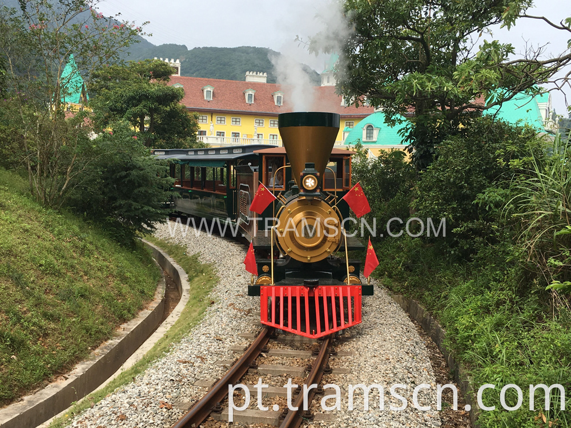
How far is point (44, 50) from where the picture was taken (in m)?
10.6

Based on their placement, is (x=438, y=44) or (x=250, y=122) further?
(x=250, y=122)

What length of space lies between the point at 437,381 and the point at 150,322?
18.9ft

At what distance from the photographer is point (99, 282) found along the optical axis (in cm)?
883

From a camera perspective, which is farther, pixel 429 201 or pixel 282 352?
pixel 429 201

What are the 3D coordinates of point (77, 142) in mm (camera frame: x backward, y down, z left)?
(-10852, -1746, 5057)

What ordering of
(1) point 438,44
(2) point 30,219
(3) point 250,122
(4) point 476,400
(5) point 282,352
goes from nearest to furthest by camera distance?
(4) point 476,400
(5) point 282,352
(2) point 30,219
(1) point 438,44
(3) point 250,122

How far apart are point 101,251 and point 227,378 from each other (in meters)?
6.38

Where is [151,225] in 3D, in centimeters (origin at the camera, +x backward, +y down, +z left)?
(-1240, 31, 373)

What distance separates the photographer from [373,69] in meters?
11.8

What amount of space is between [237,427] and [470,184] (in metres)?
5.77

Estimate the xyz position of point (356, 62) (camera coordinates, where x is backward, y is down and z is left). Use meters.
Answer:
(-11.59, -3.94, -1.83)

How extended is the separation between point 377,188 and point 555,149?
758cm

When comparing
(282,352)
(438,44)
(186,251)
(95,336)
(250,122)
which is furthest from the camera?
(250,122)

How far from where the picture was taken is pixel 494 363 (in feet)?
16.5

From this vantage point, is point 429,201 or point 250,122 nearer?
point 429,201

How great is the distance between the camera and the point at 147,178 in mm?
11883

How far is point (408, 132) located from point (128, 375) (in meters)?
9.44

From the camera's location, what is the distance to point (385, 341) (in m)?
6.38

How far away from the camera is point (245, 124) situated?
4556 centimetres

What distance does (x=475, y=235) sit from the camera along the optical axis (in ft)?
26.2

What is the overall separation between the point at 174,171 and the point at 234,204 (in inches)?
284

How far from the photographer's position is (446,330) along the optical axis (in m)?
6.64
